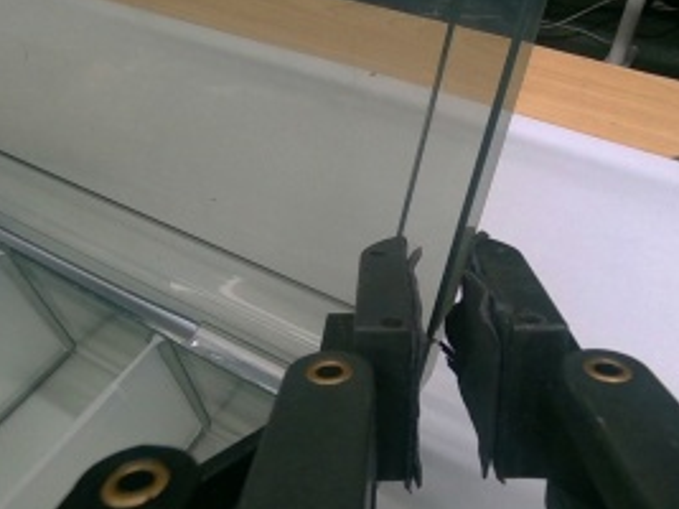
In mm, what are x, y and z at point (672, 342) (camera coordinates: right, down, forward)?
(97, 26, 152)

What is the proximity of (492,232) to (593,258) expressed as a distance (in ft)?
0.11

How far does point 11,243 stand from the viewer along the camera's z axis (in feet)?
0.43

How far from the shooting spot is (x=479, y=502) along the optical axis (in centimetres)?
12.9

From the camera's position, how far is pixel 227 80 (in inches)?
4.39

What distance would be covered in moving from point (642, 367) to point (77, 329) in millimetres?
142

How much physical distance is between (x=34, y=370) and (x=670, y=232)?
19.8 cm

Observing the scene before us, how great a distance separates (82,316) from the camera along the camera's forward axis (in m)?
0.15

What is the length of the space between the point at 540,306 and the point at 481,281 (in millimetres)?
12

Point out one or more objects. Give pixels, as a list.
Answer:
- lid (166, 108)

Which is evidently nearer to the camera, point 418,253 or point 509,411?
point 509,411

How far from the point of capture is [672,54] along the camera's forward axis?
1.43m

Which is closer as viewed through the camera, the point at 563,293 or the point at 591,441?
the point at 591,441

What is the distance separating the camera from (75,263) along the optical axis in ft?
0.43

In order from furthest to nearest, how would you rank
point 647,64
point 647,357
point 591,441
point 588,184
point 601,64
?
1. point 647,64
2. point 601,64
3. point 588,184
4. point 647,357
5. point 591,441

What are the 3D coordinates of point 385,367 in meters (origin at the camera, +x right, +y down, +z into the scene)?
(0.006, 0.015, 0.075)

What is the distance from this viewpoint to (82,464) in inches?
4.11

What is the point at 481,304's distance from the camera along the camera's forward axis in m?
0.09
